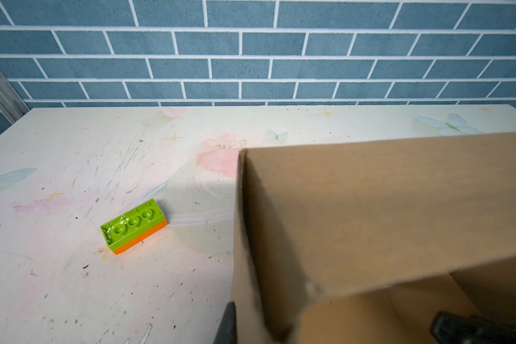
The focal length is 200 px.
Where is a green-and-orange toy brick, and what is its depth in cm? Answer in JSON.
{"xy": [139, 223], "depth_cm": 24.1}
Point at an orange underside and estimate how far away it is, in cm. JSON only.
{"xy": [162, 224], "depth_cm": 25.5}
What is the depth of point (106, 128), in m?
0.403
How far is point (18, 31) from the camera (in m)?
0.367
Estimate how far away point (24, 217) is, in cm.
27.0
